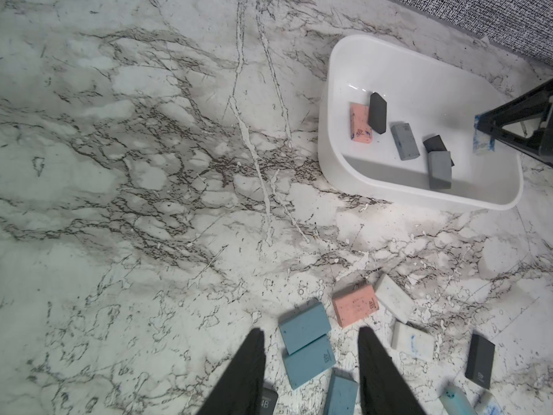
The vertical direction in the picture that takes the thin white eraser at (392, 296) to the blue eraser at (312, 359) is down.
As the camera sees it, getting the pink eraser at (354, 306) to the thin white eraser at (392, 296) takes a move of 4.2cm right, 0.3cm up and 1.6cm forward.
